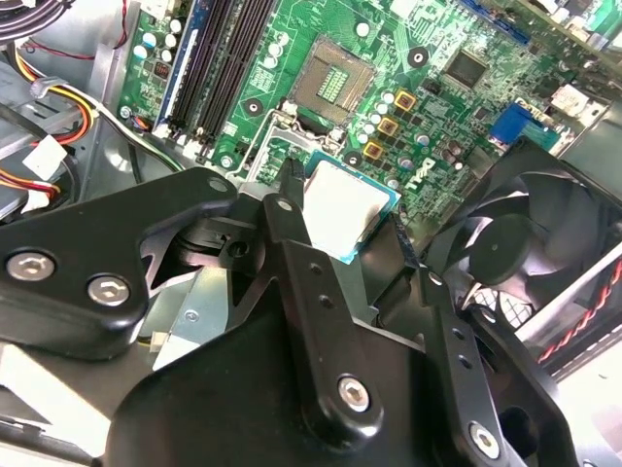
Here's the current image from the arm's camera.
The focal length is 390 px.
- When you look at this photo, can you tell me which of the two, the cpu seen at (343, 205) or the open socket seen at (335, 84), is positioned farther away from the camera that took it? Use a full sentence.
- Checking the cpu seen at (343, 205) against the open socket seen at (335, 84), the farther from the camera turns out to be the open socket.
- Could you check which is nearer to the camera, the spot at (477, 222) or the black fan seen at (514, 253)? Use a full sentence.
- Looking at the spot at (477, 222) and the black fan seen at (514, 253), what sits nearer the lens is the black fan seen at (514, 253).
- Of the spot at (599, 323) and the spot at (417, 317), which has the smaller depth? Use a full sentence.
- Between the spot at (599, 323) and the spot at (417, 317), the lens is nearest to the spot at (417, 317).
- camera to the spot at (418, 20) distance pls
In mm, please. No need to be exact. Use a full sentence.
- Measured from the camera, the spot at (418, 20) is 219 mm away.
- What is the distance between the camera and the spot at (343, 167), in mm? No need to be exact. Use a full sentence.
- The spot at (343, 167) has a depth from the camera of 142 mm.
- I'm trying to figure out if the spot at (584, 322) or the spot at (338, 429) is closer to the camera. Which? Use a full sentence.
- Depth-wise, of the spot at (584, 322) and the spot at (338, 429), the nearer is the spot at (338, 429).
